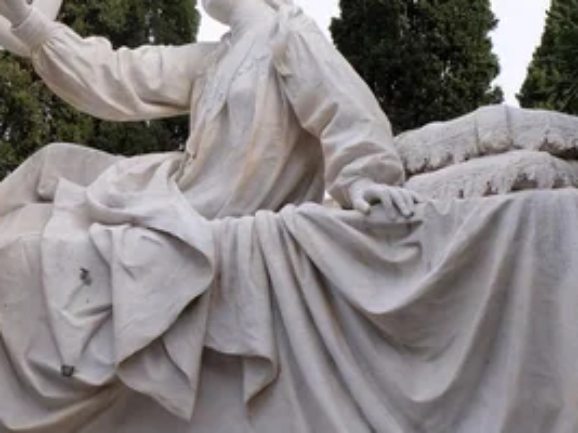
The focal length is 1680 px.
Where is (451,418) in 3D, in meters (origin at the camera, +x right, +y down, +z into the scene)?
(0.51, 0.63, 5.33)

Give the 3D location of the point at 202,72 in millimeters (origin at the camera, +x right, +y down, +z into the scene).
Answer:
(-336, -559, 6491)

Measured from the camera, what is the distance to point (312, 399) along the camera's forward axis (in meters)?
5.43

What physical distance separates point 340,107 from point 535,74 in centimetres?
943

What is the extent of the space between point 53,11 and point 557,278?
2369mm

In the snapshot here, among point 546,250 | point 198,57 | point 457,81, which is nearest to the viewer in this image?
point 546,250

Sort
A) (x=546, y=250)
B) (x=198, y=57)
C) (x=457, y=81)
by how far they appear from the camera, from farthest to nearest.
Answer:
(x=457, y=81) > (x=198, y=57) > (x=546, y=250)

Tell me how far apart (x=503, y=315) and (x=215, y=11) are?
1875mm

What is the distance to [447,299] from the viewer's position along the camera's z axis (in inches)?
211

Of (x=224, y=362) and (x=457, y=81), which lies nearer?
(x=224, y=362)

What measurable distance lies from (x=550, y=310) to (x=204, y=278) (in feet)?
3.72

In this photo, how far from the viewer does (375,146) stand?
18.7 feet

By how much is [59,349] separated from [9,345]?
0.21m

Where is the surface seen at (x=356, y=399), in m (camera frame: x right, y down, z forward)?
(0.21, 0.58, 5.41)

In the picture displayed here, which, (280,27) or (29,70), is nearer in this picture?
(280,27)

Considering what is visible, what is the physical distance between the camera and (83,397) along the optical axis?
222 inches

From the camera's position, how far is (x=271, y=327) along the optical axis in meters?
5.53

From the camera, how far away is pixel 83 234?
5.82 metres

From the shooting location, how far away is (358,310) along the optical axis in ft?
17.9

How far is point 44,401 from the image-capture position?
5672 mm

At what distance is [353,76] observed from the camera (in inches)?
234

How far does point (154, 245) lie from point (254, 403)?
63 cm

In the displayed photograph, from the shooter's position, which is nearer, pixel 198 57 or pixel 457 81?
pixel 198 57
